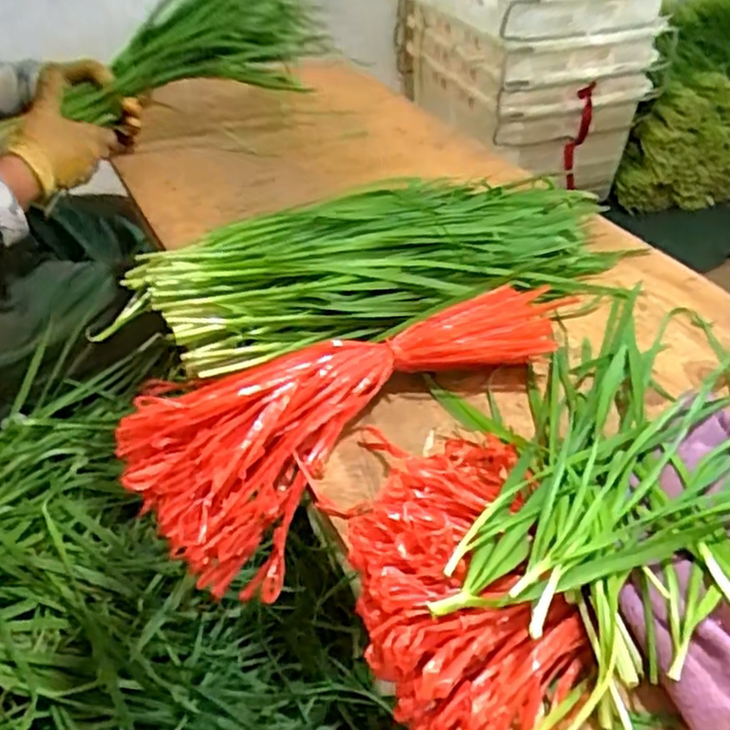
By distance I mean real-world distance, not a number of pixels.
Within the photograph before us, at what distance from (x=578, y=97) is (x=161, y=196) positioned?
147.2 cm

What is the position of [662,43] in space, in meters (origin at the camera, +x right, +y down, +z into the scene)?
(0.858, -0.927, 1.970)

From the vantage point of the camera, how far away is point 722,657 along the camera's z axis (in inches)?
14.29

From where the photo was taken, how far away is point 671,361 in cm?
59.9

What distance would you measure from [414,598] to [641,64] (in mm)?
2020

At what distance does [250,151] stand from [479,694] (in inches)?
29.31

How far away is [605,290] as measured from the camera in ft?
2.209

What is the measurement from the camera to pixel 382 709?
0.866 metres

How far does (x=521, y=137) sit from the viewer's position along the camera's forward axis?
73.74 inches

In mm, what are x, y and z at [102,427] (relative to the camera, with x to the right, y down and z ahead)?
(-329, 78, 855)

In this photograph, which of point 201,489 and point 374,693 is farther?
point 374,693

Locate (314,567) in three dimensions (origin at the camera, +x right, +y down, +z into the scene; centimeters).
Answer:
(-6.6, 26.7, 89.7)

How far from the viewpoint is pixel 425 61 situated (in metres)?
2.159

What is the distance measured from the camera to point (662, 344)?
614 mm

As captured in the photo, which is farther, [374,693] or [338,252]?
[374,693]

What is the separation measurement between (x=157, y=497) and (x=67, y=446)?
16.36 inches

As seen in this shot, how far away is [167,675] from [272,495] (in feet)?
1.039

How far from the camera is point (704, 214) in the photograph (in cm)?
219.4

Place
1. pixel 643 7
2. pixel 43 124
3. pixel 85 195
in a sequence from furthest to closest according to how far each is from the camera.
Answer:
1. pixel 643 7
2. pixel 85 195
3. pixel 43 124

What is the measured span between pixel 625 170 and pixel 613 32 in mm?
456

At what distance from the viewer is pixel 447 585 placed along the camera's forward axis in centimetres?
38.2

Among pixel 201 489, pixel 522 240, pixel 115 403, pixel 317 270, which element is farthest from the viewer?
pixel 115 403
